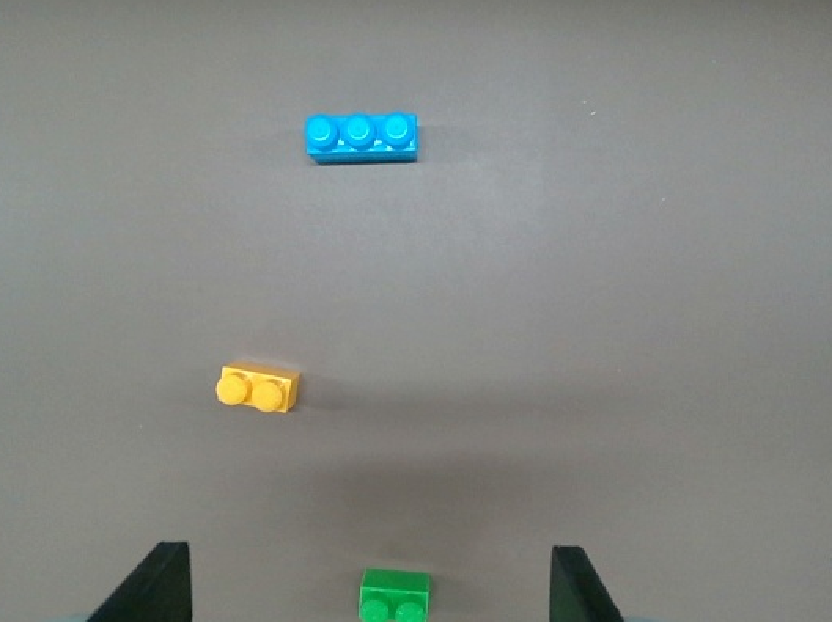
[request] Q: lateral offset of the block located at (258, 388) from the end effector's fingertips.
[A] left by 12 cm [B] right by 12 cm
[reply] [A]
